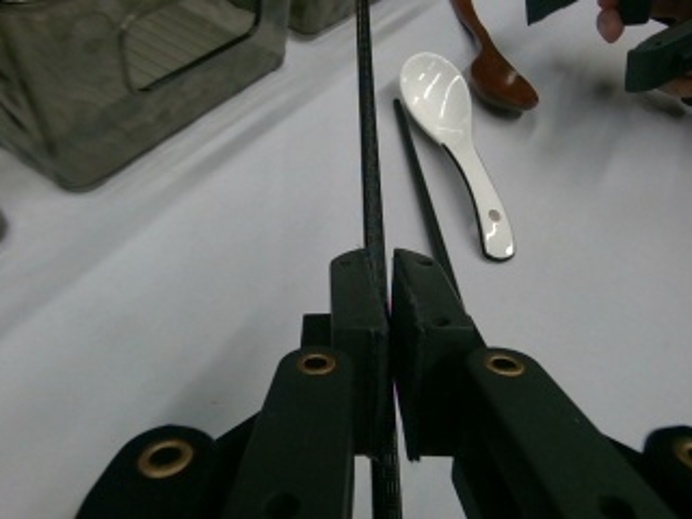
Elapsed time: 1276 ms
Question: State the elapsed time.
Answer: 1276 ms

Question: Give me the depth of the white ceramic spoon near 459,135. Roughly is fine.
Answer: About 25cm.

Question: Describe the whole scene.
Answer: A black two-jawed gripper reaches over a pale tabletop, with a long thin dark stick between its jaws and another dark stick lying nearby. A white spoon and a brown spoon rest on the table, and a see-through grey container sits at the upper left. Part of a hand and some other dark parts show at the upper right.

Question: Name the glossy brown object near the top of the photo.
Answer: a spoon

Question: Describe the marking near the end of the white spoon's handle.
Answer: There is a small round greyish spot near the end of the handle.

